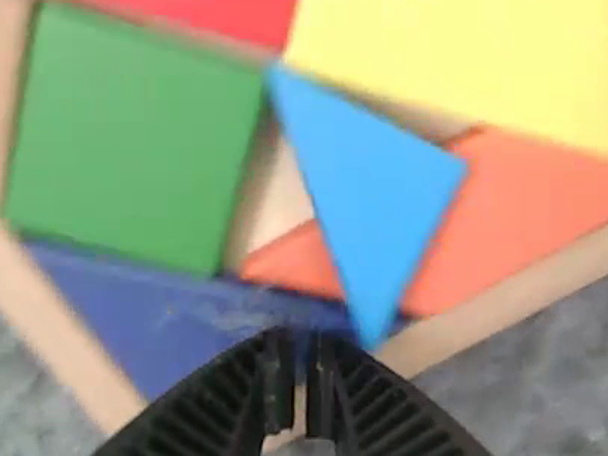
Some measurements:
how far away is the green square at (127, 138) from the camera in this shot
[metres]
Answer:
0.105 metres or so.
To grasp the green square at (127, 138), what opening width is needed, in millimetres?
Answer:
I'd put it at 35 millimetres.
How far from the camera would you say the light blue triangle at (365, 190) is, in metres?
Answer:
Approximately 0.108 metres.
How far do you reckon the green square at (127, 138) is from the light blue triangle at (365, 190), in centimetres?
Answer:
About 3.8 centimetres, straight-line.
